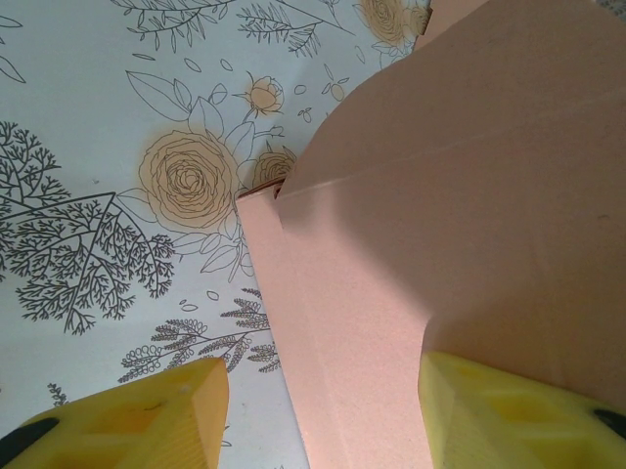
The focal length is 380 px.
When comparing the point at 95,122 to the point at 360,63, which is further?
the point at 360,63

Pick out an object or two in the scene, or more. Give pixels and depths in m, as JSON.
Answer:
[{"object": "box wall", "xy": [440, 195], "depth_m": 0.084}]

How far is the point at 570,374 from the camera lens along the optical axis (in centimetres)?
7.0

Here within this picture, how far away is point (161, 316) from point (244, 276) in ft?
0.119

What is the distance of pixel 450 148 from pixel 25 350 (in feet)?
0.432

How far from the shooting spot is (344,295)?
11.6cm

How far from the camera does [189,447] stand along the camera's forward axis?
0.227 ft

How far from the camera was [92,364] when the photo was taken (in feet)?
0.406

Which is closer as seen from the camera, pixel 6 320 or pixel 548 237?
pixel 548 237

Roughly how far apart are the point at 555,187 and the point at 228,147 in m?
0.127

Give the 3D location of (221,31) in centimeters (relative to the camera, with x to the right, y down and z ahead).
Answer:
(-4.1, -8.9, 16.5)

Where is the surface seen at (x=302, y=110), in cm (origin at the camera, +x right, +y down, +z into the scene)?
(-0.7, -6.2, 18.9)

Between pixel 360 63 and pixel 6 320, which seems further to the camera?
pixel 360 63

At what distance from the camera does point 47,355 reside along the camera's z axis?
0.117 meters

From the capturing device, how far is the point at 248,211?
15.1cm

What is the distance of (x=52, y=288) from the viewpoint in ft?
0.390

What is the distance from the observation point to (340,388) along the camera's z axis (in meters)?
0.130

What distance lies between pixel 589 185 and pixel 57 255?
0.464 feet
